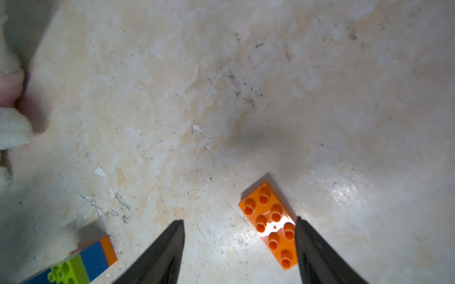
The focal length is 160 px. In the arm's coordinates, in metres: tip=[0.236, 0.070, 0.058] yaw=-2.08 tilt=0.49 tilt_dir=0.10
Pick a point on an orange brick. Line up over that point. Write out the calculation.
Orange brick: pixel (263, 207)
Where the gripper would land: (250, 197)
Gap right in the image ≈ 0.011 m
Gap up in the image ≈ -0.006 m
Image right, in the arm's axes = (cos(yaw), sin(yaw)) = (cos(-2.08), sin(-2.08)) = (-0.487, -0.873)
Image up, in the arm's axes = (-sin(yaw), cos(yaw)) = (0.873, -0.487)
Move = gap right × image right + gap up × image up = 0.011 × (-0.487, -0.873) + (-0.006) × (0.873, -0.487) = (-0.011, -0.007) m
Target = tip + move = (0.236, 0.070) + (-0.011, -0.007) = (0.225, 0.063) m
Length of the move = √((-0.011)² + (-0.007)²) = 0.013 m
Lined up already (within 0.02 m)? 0.013 < 0.02, so yes
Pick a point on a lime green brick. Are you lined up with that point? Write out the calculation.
Lime green brick: pixel (68, 272)
Where the gripper would land: (250, 197)
Gap right in the image ≈ -0.168 m
Gap up in the image ≈ -0.074 m
Image right, in the arm's axes = (cos(yaw), sin(yaw)) = (cos(-2.08), sin(-2.08)) = (-0.487, -0.873)
Image up, in the arm's axes = (-sin(yaw), cos(yaw)) = (0.873, -0.487)
Move = gap right × image right + gap up × image up = -0.168 × (-0.487, -0.873) + (-0.074) × (0.873, -0.487) = (0.017, 0.183) m
Target = tip + move = (0.236, 0.070) + (0.017, 0.183) = (0.253, 0.253) m
Length of the move = √(0.017² + 0.183²) = 0.184 m
Lined up (within 0.02 m)? 0.184 ≥ 0.02, so no
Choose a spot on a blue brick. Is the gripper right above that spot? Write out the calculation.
Blue brick: pixel (92, 255)
Where the gripper would land: (250, 197)
Gap right in the image ≈ -0.171 m
Gap up in the image ≈ -0.075 m
Image right, in the arm's axes = (cos(yaw), sin(yaw)) = (cos(-2.08), sin(-2.08)) = (-0.487, -0.873)
Image up, in the arm's axes = (-sin(yaw), cos(yaw)) = (0.873, -0.487)
Move = gap right × image right + gap up × image up = -0.171 × (-0.487, -0.873) + (-0.075) × (0.873, -0.487) = (0.018, 0.186) m
Target = tip + move = (0.236, 0.070) + (0.018, 0.186) = (0.254, 0.256) m
Length of the move = √(0.018² + 0.186²) = 0.187 m
Lined up (within 0.02 m)? 0.187 ≥ 0.02, so no
